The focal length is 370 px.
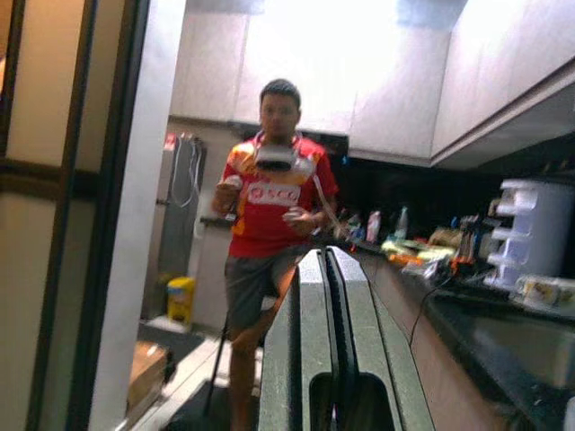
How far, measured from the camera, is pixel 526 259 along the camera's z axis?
1185 mm

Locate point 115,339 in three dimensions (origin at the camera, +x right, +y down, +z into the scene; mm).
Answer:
(-553, 409, 1151)

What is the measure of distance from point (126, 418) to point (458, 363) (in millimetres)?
1177

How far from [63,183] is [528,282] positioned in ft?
4.242

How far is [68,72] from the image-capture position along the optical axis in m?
0.968

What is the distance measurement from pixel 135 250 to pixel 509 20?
1.515 metres

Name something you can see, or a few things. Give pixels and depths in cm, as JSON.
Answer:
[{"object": "person", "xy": [269, 206], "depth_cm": 133.4}]

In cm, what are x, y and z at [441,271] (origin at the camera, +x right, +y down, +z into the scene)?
(46.3, 18.2, 110.0)

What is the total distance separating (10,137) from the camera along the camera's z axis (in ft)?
3.322

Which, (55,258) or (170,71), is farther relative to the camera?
(170,71)

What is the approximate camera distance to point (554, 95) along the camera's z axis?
88.0cm

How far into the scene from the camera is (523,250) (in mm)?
1200

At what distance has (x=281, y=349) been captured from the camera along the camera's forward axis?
0.248 feet

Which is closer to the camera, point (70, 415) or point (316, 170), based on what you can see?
point (70, 415)

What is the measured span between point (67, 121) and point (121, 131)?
0.140 metres

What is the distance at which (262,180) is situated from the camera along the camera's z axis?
136.6cm

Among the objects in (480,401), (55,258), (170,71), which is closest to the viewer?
(480,401)

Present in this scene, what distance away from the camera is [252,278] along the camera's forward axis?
133.2 cm
